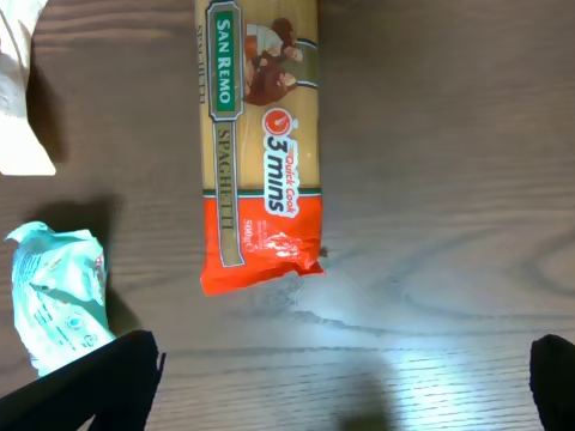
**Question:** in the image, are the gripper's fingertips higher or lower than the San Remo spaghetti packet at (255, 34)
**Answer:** Lower.

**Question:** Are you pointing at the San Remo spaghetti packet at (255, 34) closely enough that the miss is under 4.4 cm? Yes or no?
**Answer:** No.

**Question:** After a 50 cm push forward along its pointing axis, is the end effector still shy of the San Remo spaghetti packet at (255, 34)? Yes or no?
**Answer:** No.

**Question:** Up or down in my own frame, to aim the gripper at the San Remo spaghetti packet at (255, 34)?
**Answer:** Up.

